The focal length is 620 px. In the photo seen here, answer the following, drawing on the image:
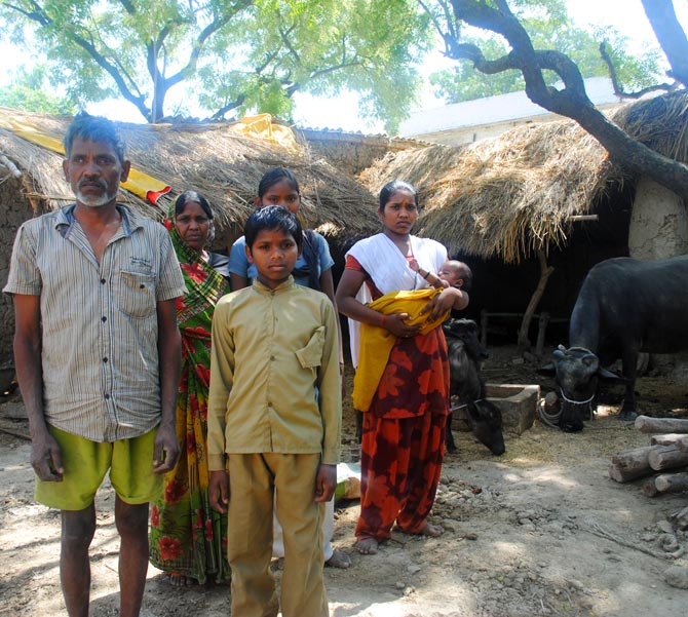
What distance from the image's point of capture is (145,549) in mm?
2207

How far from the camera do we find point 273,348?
2164 millimetres

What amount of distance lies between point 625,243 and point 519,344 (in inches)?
114

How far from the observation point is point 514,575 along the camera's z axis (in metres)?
2.84

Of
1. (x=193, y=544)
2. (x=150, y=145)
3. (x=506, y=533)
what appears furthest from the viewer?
(x=150, y=145)

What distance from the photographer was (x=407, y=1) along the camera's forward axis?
38.8ft

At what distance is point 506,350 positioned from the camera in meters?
10.0

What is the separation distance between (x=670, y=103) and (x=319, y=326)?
689cm

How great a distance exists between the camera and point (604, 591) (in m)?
2.71

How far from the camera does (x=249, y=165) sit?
7.78 m

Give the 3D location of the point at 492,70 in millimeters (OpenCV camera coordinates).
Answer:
(1852, -2974, 7711)

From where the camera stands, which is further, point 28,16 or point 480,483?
point 28,16

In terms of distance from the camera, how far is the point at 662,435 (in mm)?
3812

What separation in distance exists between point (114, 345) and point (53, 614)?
1348 mm

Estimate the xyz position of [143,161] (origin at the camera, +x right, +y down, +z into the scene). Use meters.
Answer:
(-2.30, -1.68, 7.06)

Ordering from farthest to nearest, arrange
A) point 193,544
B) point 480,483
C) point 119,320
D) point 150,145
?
point 150,145, point 480,483, point 193,544, point 119,320

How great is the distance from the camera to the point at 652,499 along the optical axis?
3.73 meters

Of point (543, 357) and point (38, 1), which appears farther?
point (38, 1)

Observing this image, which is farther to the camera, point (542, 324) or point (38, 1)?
point (38, 1)

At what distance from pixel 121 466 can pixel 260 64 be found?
1799 centimetres

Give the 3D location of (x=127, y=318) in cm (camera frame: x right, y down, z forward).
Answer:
(-73, 3, 207)

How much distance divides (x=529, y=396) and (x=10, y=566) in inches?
174

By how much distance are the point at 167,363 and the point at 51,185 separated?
414 cm
